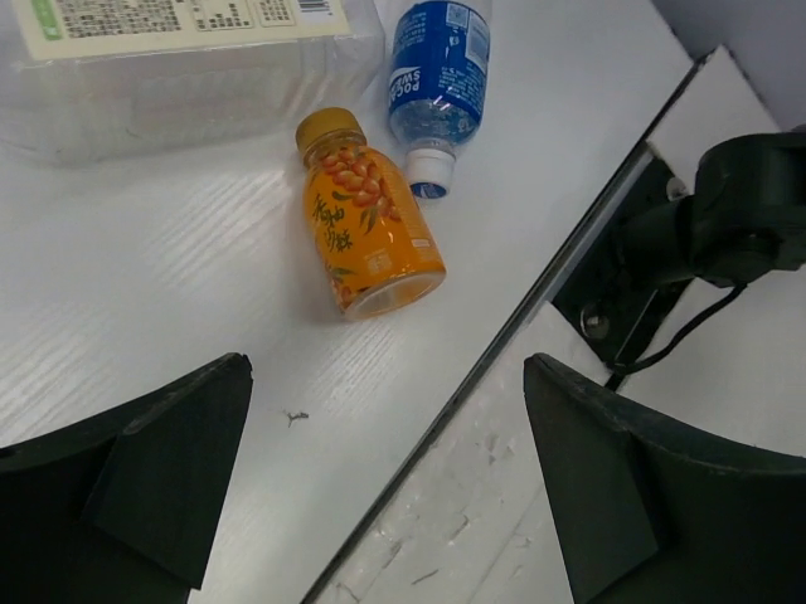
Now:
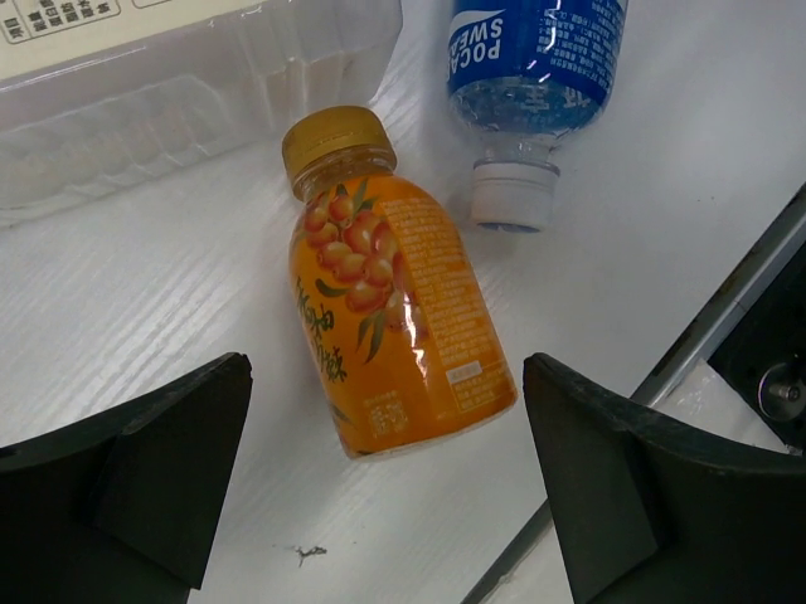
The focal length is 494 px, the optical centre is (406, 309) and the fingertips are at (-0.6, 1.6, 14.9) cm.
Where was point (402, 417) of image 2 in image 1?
[388, 262]
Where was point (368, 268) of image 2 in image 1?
[365, 184]
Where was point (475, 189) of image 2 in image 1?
[408, 165]
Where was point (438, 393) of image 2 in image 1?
[408, 250]
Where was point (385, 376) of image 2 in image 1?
[378, 241]
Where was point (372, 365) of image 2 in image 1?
[369, 235]
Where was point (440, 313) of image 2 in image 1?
[405, 212]
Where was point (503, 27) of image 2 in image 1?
[420, 74]
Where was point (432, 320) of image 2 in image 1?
[402, 214]
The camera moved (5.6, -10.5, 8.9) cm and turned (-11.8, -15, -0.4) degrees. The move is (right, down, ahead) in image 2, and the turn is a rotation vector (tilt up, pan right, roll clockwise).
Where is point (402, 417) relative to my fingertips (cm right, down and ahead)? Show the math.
In image 1: (388, 262)
Lens distortion: small
With the camera's turn undone = (388, 262) rotated by (11.8, 15, 0.4) degrees = (523, 153)
Parallax in y = 153 - 417 = -264 px
Pixels from centre = 153 - 309 = -156 px
Depth = (focal length * move down - pixels from centre * move ahead) / parallax = (494 * (-10.5) - (-156) * 8.9) / (-264) = (-5187 - (-1388.4)) / (-264) = -3798.6 / (-264) = 14.4 cm
Right of the camera = (x - centre x) * depth / focal length = (402 - 406) * 14.4 / 494 = -0.1 cm
Down from the camera = (y - centre y) * depth / focal length = (417 - 309) * 14.4 / 494 = 3.1 cm
From the fingertips = (right, down, depth) - fingertips = (-0.1, 3.1, 14.4) - (-0.6, 1.6, 14.9) = (0.5, 1.5, -0.5) cm
Would closing now pinch that exact spot? yes
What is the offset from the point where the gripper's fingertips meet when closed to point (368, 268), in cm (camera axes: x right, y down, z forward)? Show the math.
In image 1: (365, 184)
Lens distortion: small
With the camera's turn undone = (365, 184) rotated by (11.8, 15, 0.4) degrees = (499, 65)
Parallax in y = 65 - 268 = -203 px
Pixels from centre = 65 - 309 = -244 px
Depth = (focal length * move down - pixels from centre * move ahead) / parallax = (494 * (-10.5) - (-244) * 8.9) / (-203) = (-5187 - (-2171.6)) / (-203) = -3015.4 / (-203) = 14.9 cm
Right of the camera = (x - centre x) * depth / focal length = (368 - 406) * 14.9 / 494 = -1.1 cm
Down from the camera = (y - centre y) * depth / focal length = (268 - 309) * 14.9 / 494 = -1.2 cm
From the fingertips = (right, down, depth) - fingertips = (-1.1, -1.2, 14.9) - (-0.6, 1.6, 14.9) = (-0.5, -2.8, 0.0) cm
Would closing now pinch that exact spot? no
